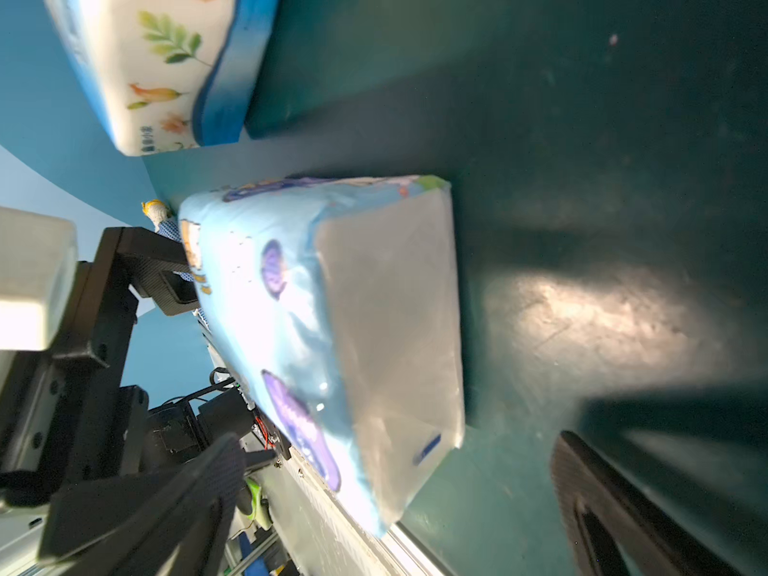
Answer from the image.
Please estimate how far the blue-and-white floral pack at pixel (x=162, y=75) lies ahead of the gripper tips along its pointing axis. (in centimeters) 9.7 centimeters or so.
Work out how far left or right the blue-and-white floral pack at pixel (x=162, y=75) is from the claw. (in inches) It comes to 3.9 inches left.
